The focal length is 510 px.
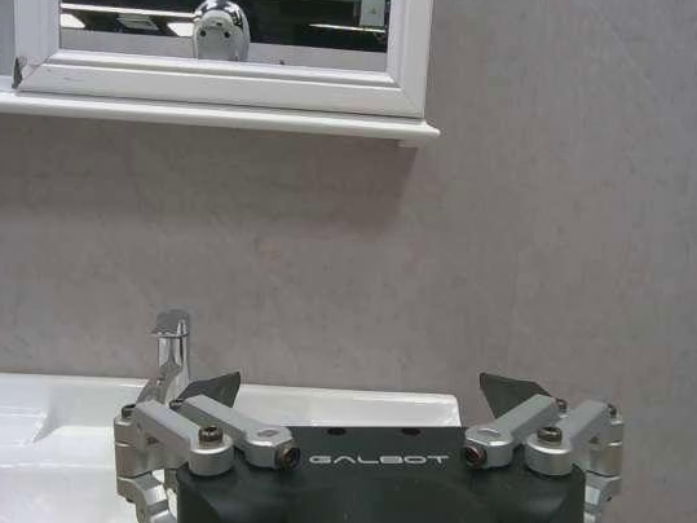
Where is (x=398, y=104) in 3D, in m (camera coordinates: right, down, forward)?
(0.060, -0.188, 0.608)

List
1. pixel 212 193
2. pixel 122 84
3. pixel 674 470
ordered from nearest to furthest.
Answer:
pixel 122 84
pixel 212 193
pixel 674 470

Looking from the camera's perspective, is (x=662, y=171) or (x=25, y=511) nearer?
(x=25, y=511)

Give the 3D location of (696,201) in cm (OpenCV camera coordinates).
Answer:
(52.1, -9.0, 76.5)

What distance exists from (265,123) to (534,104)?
0.392 m

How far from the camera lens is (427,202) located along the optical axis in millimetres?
740

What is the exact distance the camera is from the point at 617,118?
740 mm

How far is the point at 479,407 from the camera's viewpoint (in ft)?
2.591

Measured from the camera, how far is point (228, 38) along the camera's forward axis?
2.016 ft

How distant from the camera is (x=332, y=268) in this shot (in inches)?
29.28

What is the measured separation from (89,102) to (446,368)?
0.604 m

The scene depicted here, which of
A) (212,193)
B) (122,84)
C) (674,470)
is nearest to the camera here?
(122,84)

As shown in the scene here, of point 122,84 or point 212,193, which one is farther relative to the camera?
point 212,193

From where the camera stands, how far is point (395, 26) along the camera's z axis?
598 millimetres

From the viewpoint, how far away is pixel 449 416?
2.430 ft

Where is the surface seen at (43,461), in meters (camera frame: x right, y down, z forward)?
(-0.395, 0.259, 0.639)

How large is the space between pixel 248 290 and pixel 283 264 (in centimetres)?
6.4

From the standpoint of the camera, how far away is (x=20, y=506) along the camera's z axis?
2.003 ft

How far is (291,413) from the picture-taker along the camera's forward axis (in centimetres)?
73.9

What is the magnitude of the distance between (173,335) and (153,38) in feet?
1.210

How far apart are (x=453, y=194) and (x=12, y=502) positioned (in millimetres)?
706

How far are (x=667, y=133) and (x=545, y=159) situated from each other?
0.611 ft

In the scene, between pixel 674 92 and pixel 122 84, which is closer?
pixel 122 84
